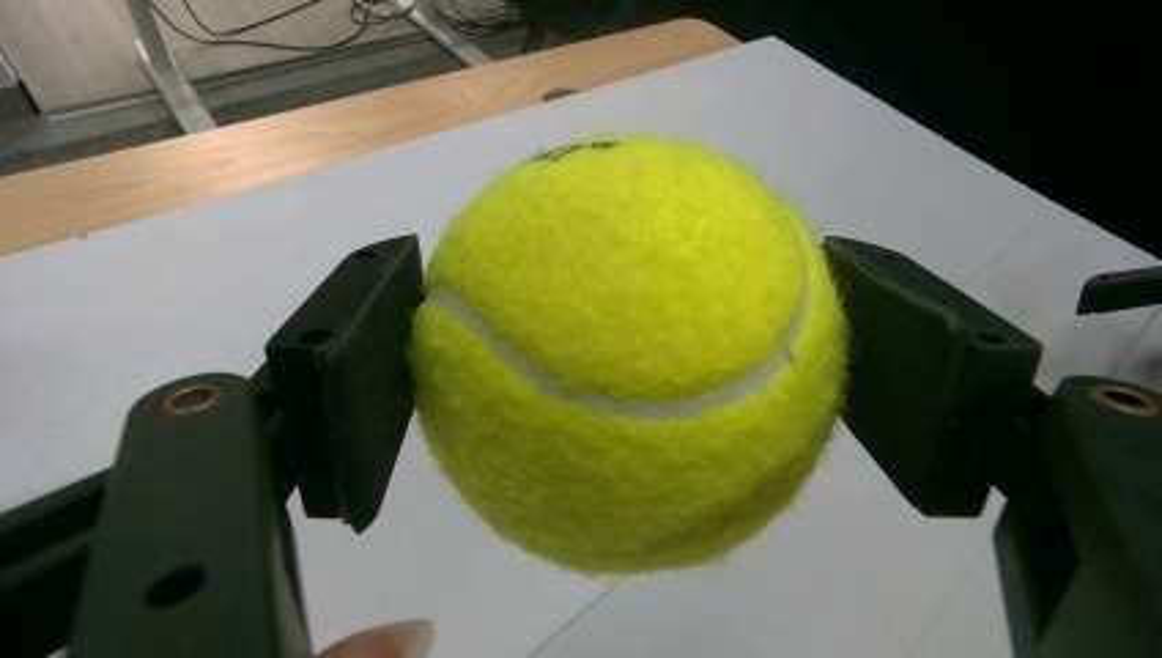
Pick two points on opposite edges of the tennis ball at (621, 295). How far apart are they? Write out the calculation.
Actual span ~ 5.3 cm
Edge pixels: (599, 141), (660, 567)
Span in the image = sqrt((660 - 599)**2 + (567 - 141)**2) = 430 px
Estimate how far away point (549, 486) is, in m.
0.066
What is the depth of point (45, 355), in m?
0.264
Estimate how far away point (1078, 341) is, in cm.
37.6
